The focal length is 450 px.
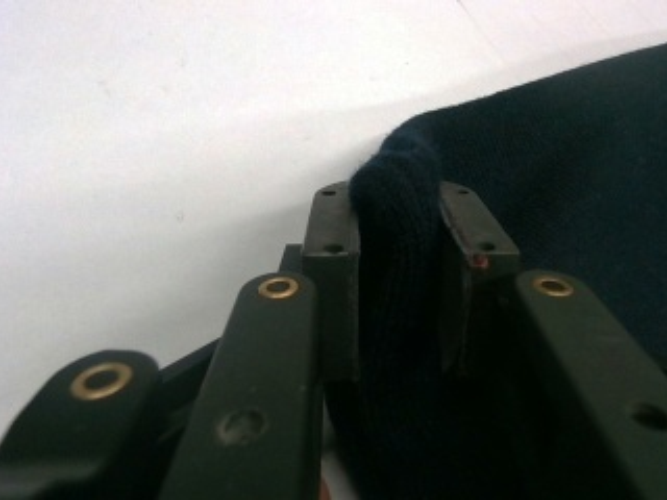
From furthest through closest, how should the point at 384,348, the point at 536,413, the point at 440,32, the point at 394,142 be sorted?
the point at 440,32 > the point at 394,142 > the point at 384,348 > the point at 536,413

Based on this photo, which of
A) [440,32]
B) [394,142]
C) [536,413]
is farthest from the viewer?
[440,32]

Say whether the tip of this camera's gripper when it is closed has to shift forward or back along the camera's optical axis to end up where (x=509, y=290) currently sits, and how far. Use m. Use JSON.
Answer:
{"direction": "back", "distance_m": 0.034}

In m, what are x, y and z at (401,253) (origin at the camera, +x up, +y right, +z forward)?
(-0.001, 0.014, 0.090)

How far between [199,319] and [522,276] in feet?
0.216

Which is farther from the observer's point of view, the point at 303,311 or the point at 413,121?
the point at 413,121

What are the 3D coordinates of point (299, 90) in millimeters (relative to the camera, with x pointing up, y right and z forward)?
(46, -10, 132)

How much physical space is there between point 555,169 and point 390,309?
0.073m

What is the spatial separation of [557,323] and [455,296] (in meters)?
0.022

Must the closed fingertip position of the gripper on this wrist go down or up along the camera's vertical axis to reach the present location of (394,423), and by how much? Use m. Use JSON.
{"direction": "down", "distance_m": 0.038}

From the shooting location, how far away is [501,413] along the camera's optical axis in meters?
0.075

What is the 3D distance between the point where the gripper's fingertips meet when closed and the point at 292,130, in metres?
0.041

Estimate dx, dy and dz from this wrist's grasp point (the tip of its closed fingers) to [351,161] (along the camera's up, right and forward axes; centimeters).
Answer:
(2.0, -0.8, 1.7)

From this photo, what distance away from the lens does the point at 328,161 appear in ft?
0.404

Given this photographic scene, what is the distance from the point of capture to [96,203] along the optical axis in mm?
106

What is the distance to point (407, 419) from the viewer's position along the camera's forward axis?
86mm

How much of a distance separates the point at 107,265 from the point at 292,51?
0.273 feet

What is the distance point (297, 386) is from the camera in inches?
2.17

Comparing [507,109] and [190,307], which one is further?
[507,109]

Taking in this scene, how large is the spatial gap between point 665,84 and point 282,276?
16.1 cm

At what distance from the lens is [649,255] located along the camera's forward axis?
124mm

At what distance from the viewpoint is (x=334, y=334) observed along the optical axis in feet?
0.262

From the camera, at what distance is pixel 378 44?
0.486 feet

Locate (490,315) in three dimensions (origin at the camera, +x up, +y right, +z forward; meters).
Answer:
(-0.012, 0.028, 0.079)

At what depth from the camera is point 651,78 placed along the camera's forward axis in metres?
0.150

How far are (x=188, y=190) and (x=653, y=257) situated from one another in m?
0.129
